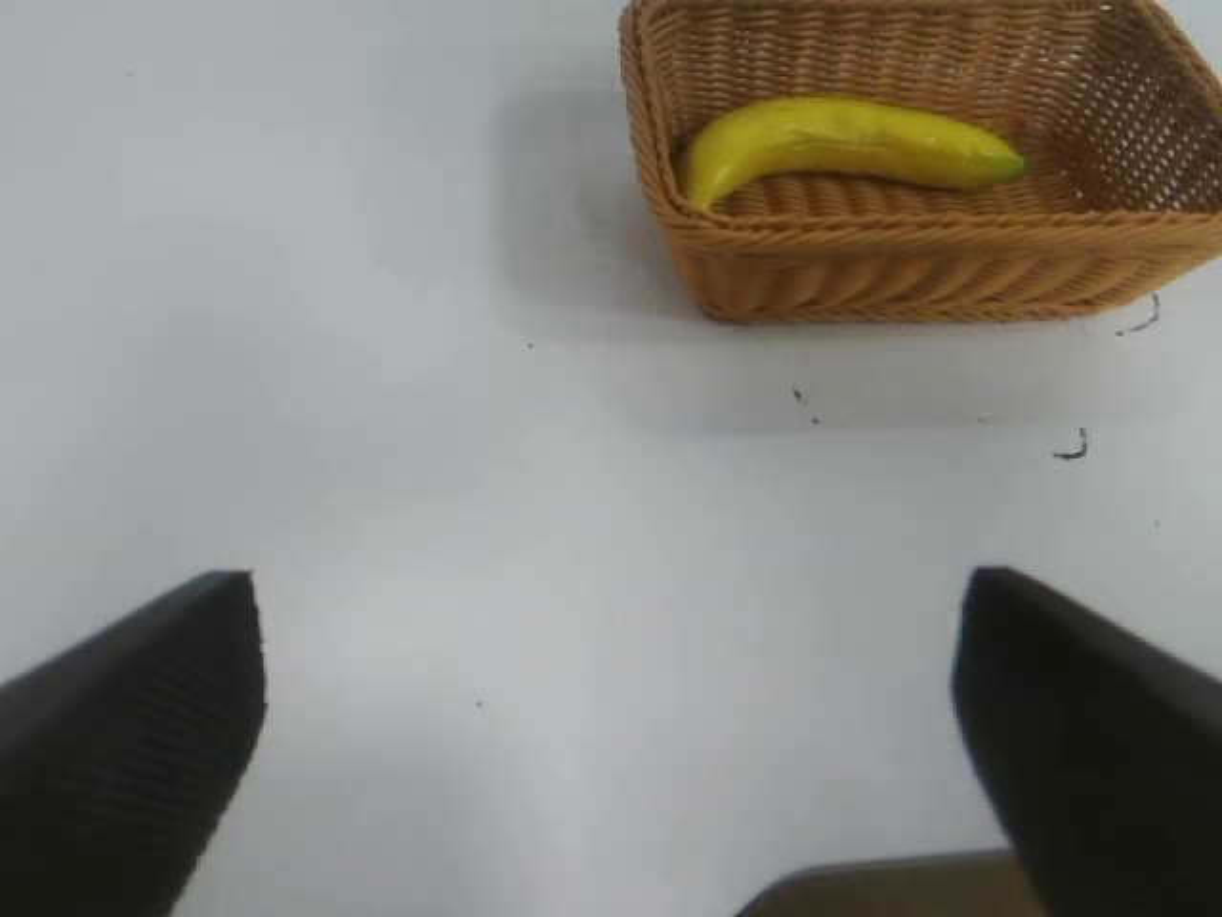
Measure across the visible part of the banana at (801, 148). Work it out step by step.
Actual size ~ 14.7 cm
Opposite edges: (688, 157), (993, 134)
Size in pixels = sqrt((993 - 688)**2 + (157 - 134)**2) = 306 px
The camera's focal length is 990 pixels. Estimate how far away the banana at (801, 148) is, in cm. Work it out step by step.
Distance = focal length * actual size / size in pixels = 990 * 14.7 / 306 = 47.6 cm
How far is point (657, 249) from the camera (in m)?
0.459
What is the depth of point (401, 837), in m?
0.301
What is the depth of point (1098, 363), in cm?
43.2
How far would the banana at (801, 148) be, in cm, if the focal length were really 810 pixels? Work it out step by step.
Distance = focal length * actual size / size in pixels = 810 * 14.7 / 306 = 38.9 cm
